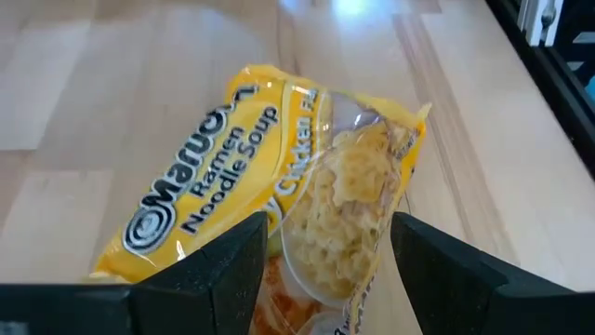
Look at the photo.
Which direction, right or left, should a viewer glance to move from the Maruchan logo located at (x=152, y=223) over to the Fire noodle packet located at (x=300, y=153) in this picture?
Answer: right
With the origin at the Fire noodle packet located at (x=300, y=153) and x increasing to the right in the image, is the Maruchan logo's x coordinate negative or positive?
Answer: negative
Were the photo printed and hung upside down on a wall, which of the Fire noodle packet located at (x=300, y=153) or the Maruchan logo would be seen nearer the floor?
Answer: the Fire noodle packet
